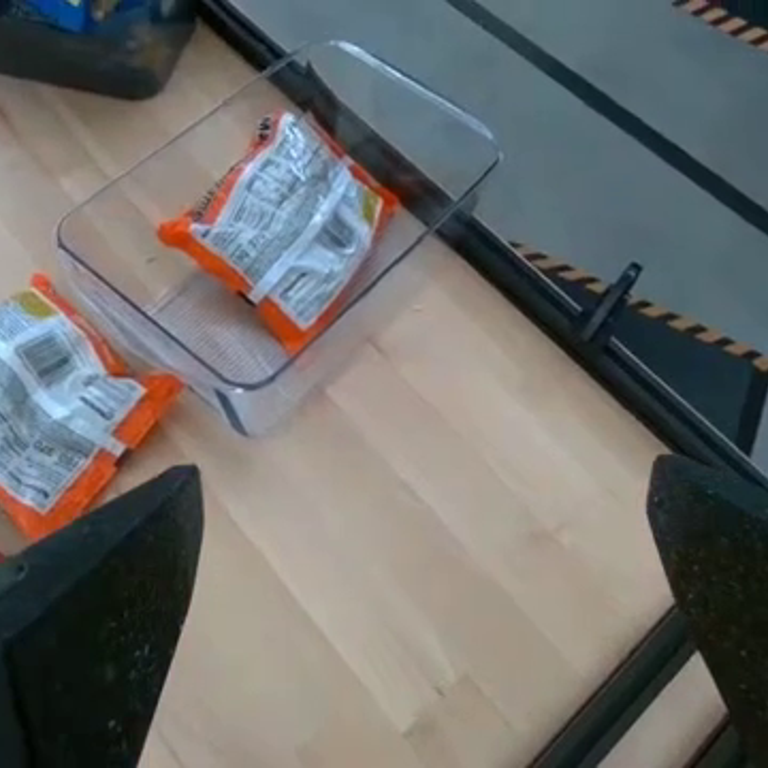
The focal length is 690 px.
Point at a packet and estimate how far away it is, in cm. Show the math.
Location: (280, 231)
Edge pixels: (227, 174), (351, 281)
Span in the image = √((351 − 227)² + (281 − 174)²) = 164 px
Actual span ≈ 10.4 cm
Distance = focal length × actual span / span in the image = 690 × 10.4 / 164 = 43.8 cm
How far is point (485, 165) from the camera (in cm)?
43.3
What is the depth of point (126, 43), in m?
0.526
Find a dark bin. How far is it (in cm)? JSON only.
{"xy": [114, 60], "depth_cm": 52.8}
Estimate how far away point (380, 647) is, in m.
0.378
